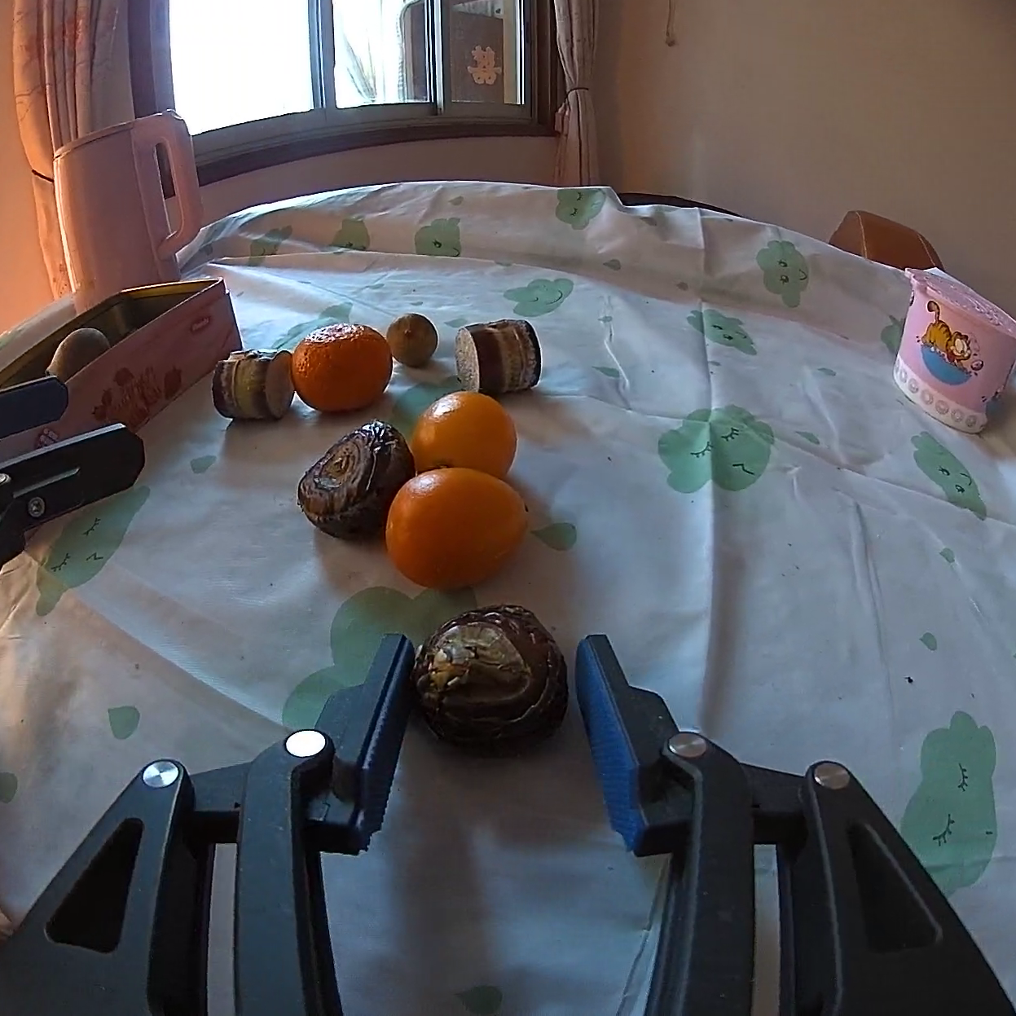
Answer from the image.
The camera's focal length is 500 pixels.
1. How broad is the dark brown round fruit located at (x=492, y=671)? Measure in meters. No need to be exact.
Approximately 0.03 m
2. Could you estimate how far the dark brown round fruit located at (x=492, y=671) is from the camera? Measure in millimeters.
Approximately 102 mm
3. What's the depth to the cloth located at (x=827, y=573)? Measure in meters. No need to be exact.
Approximately 0.14 m
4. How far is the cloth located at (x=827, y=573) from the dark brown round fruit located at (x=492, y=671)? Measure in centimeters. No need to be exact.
Approximately 12 cm
